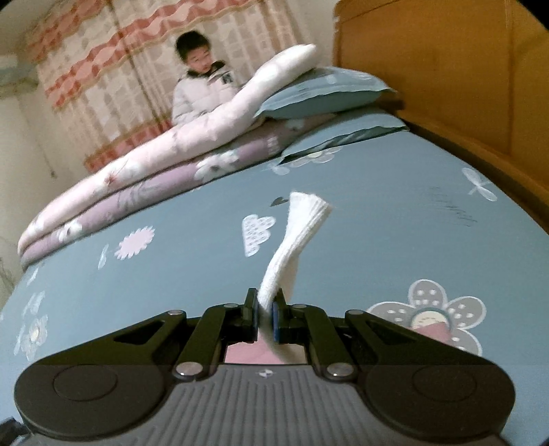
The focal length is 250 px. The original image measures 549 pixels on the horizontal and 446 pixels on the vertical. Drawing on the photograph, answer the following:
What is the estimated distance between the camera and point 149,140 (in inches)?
81.62

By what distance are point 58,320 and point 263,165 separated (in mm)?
772

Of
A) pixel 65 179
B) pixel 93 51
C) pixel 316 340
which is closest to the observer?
pixel 316 340

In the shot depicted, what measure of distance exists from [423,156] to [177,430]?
67.5 centimetres

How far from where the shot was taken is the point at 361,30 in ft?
2.44

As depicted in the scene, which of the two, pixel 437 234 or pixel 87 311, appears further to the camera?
pixel 87 311

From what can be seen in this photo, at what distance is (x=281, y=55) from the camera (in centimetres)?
64.5

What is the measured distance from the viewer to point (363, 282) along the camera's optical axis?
332mm

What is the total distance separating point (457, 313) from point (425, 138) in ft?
1.91

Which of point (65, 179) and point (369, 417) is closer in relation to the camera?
point (369, 417)

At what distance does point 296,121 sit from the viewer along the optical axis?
0.76 meters

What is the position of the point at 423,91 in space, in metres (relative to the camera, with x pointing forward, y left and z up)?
(0.534, -0.444, 0.407)

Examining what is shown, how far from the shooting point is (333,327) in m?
0.08

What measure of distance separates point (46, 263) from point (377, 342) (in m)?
1.36

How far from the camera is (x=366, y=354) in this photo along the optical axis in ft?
0.21

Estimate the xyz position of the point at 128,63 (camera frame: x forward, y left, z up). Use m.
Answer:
(1.624, 1.197, 1.517)

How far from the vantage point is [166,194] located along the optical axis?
0.85m

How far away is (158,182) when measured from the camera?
835 mm

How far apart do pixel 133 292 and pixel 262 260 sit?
11.45 inches

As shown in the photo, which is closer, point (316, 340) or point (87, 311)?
point (316, 340)

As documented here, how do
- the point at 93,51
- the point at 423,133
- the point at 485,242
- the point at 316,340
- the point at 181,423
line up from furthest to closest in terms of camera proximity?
the point at 93,51, the point at 423,133, the point at 485,242, the point at 316,340, the point at 181,423

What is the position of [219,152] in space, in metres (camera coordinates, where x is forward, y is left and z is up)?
(0.808, 0.152, 0.278)

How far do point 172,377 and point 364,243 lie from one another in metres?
0.38
